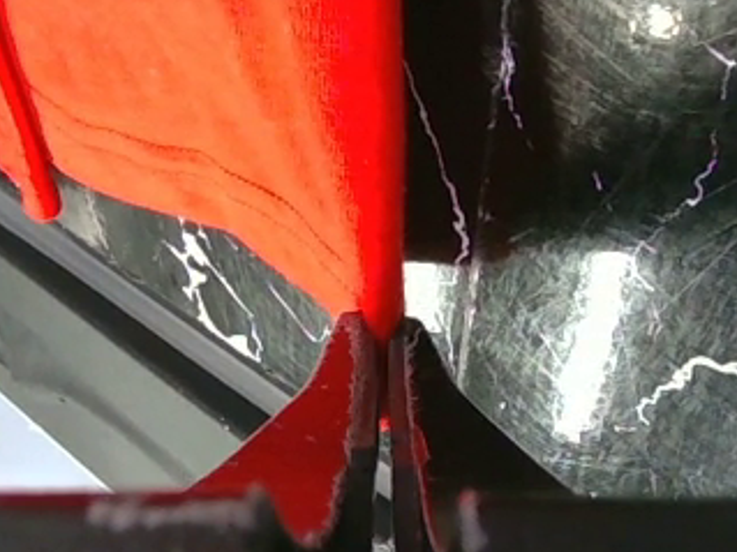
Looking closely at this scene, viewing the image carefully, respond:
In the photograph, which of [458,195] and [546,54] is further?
[458,195]

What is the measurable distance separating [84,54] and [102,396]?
178 millimetres

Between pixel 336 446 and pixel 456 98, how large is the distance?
2.58 inches

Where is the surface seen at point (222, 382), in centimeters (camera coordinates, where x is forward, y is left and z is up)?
(27.4, 4.3, -3.1)

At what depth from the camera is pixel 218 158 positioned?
175 millimetres

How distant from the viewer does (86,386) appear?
0.343 metres

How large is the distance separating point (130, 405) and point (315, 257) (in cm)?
17.9

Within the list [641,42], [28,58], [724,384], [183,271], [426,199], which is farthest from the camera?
[183,271]

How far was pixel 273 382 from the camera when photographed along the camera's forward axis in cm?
24.0

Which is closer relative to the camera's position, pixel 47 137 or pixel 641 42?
pixel 641 42

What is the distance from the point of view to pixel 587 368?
15.4 cm

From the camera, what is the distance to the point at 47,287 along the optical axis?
1.041ft

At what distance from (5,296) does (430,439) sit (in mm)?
295

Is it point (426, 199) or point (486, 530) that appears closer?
point (486, 530)

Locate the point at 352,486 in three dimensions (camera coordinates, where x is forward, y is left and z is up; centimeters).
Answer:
(8.3, 0.1, -1.9)

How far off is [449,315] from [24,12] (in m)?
0.114

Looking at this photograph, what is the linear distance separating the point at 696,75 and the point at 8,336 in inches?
12.97

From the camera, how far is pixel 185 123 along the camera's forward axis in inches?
6.96

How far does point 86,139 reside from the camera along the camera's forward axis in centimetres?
21.1

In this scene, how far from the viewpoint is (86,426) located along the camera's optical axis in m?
0.370

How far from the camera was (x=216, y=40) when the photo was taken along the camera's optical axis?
15.3 centimetres

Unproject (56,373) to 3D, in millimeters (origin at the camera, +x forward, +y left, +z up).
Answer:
(357, 121, -37)

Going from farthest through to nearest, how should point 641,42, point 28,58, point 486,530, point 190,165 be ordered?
point 28,58 → point 190,165 → point 641,42 → point 486,530
